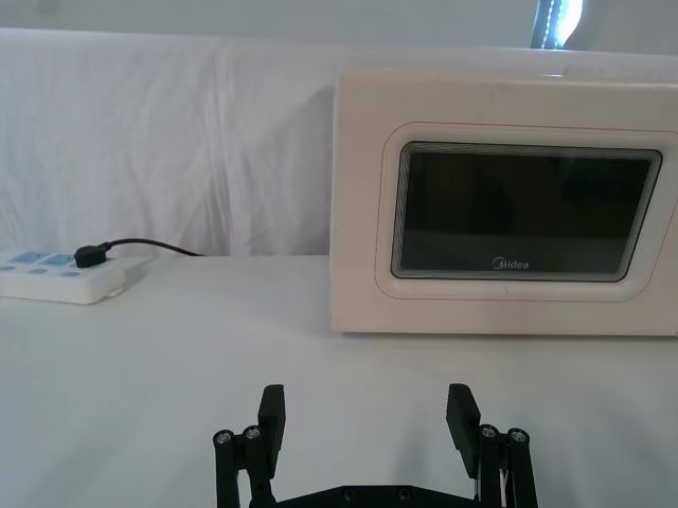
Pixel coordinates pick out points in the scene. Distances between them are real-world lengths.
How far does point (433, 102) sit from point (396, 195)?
0.261 feet

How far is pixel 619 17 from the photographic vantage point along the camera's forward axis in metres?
0.819

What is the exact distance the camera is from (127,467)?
0.902 feet

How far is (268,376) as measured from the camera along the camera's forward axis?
367mm

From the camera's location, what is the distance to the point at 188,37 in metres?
0.581

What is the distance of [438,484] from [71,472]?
23.7 cm

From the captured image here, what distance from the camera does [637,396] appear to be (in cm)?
34.9

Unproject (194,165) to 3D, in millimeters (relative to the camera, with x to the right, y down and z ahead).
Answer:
(-223, -134, 631)

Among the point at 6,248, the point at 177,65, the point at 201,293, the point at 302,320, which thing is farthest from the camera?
the point at 6,248

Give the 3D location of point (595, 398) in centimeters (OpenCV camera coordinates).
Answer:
(21.0, 12.0, 34.6)

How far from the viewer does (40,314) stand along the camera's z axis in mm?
452

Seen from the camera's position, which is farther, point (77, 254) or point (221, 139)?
point (221, 139)

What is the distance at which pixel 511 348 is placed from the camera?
410 mm

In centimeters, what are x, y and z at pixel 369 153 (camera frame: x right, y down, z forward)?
(2.1, -8.2, 34.1)

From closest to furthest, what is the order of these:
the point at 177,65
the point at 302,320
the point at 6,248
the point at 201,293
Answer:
the point at 302,320 < the point at 201,293 < the point at 177,65 < the point at 6,248

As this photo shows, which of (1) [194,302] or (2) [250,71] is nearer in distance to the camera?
(1) [194,302]

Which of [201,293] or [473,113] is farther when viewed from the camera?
[201,293]

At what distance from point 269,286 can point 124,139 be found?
0.318m

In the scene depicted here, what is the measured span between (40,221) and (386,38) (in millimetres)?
686

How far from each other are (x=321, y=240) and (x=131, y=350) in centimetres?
35.3

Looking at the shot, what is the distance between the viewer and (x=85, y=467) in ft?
0.899

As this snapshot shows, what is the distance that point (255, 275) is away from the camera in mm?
560

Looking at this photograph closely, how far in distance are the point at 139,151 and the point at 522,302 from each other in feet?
1.828
